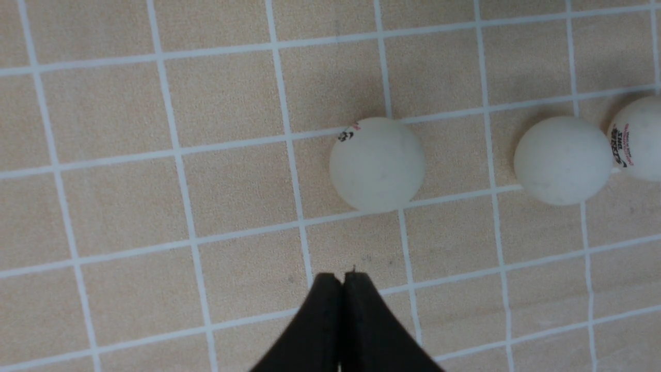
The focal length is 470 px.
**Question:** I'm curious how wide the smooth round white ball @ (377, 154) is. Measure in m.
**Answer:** 0.038 meters.

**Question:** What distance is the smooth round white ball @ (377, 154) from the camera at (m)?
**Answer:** 0.176 meters.

